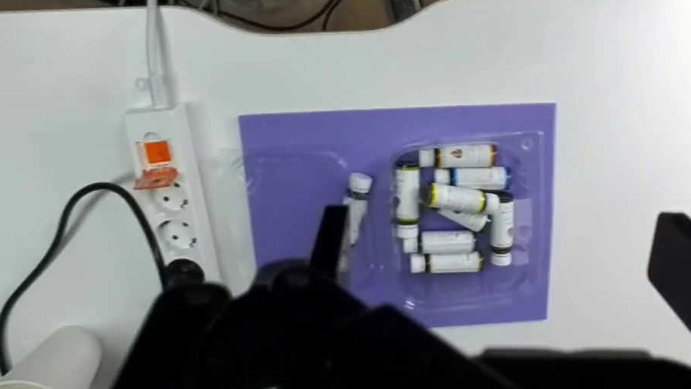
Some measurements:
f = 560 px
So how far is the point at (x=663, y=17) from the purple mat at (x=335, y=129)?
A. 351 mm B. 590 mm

A. 351 mm

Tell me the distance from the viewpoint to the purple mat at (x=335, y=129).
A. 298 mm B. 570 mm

B. 570 mm

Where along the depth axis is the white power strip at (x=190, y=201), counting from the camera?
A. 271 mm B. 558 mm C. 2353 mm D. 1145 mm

B. 558 mm

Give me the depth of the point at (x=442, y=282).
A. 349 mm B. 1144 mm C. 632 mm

C. 632 mm

